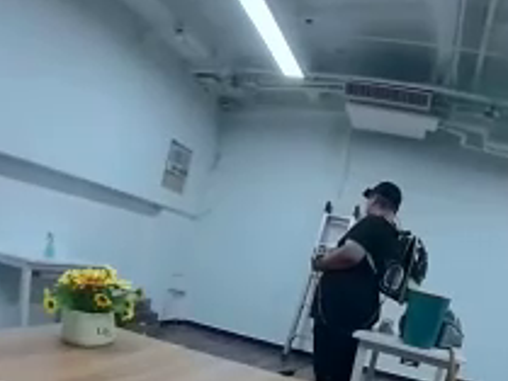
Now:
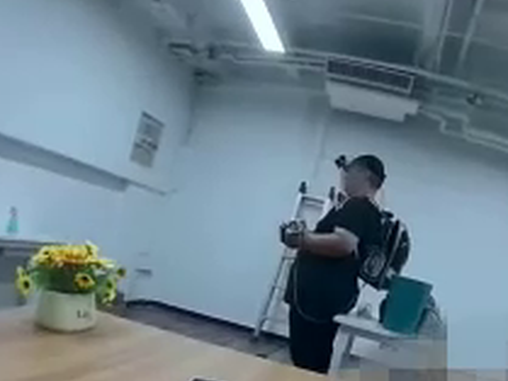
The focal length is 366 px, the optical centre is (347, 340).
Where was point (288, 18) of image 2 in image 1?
[304, 43]
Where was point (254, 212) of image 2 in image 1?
[282, 233]
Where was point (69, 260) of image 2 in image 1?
[89, 283]
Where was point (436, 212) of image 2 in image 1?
[461, 228]
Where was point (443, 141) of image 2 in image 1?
[465, 156]
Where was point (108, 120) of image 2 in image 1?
[138, 148]
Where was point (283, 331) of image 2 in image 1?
[308, 347]
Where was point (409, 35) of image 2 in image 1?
[424, 53]
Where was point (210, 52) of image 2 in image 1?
[233, 80]
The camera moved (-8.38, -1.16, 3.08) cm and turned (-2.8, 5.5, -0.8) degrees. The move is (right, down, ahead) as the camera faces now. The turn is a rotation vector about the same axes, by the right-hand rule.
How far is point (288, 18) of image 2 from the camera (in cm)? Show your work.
In image 1: (304, 43)
Lens distortion: too large to triangulate
Depth by eye ≈ 295.5 cm
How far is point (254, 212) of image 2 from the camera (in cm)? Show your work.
In image 1: (282, 233)
Lens distortion: too large to triangulate
Depth by eye ≈ 402.1 cm
